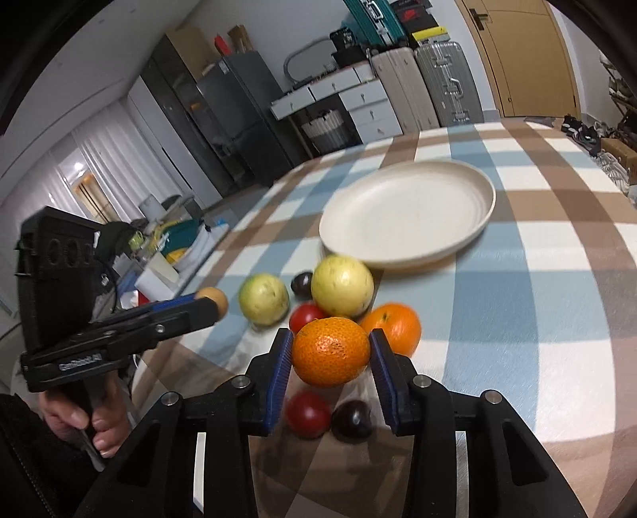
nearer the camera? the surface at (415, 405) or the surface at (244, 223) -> the surface at (415, 405)
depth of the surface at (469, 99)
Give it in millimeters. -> 1148mm
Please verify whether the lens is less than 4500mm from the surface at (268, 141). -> yes
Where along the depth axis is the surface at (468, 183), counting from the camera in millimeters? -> 238mm
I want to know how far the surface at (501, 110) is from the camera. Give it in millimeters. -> 1404mm
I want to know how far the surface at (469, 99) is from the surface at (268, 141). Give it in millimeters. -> 1781mm
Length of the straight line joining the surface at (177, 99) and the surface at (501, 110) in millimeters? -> 3452mm
